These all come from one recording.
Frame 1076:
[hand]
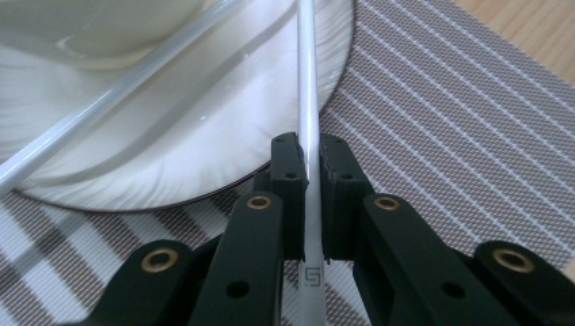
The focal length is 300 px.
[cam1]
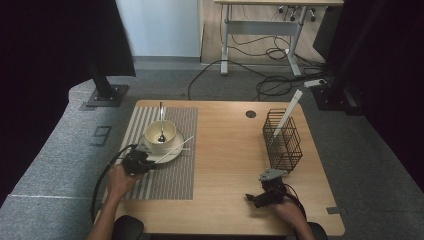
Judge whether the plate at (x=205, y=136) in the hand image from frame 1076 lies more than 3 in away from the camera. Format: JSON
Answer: {"estimate": true}
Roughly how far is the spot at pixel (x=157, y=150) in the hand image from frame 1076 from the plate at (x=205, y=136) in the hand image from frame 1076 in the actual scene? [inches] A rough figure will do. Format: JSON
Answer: {"estimate_in": 1}
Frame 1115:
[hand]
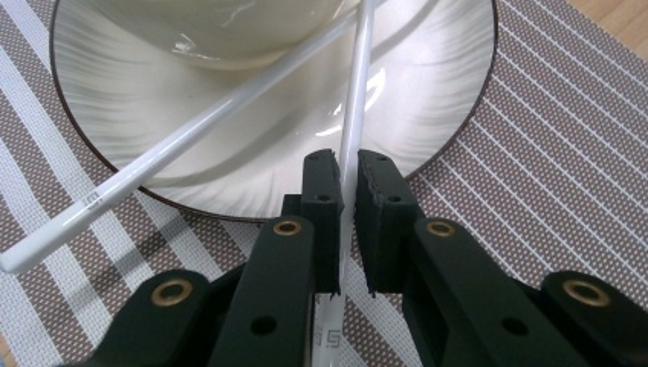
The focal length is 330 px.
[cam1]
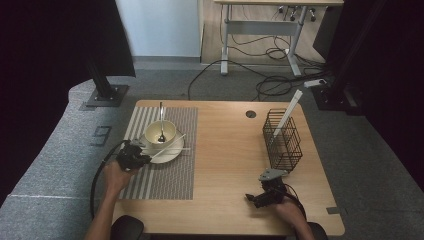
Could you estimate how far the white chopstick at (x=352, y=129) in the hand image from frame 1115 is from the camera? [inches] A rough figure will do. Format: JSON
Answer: {"estimate_in": 4}
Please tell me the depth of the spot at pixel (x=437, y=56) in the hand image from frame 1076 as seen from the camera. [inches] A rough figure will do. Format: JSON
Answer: {"estimate_in": 6}
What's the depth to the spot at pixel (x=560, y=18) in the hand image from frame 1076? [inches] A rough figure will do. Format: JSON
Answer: {"estimate_in": 7}
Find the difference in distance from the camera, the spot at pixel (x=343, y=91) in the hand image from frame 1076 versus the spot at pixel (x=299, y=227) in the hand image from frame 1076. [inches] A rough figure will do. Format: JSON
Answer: {"estimate_in": 3}
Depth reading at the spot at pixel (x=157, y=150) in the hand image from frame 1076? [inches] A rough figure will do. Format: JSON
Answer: {"estimate_in": 5}
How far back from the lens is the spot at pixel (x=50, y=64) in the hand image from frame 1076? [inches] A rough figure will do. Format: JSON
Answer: {"estimate_in": 6}
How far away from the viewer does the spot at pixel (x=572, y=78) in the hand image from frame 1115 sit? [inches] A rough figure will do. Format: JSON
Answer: {"estimate_in": 6}
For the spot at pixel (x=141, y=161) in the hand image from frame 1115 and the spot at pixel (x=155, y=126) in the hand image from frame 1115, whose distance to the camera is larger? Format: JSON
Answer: {"estimate": "spot at pixel (x=155, y=126) in the hand image from frame 1115"}
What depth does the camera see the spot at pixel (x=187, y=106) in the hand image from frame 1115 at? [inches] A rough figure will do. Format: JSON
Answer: {"estimate_in": 6}
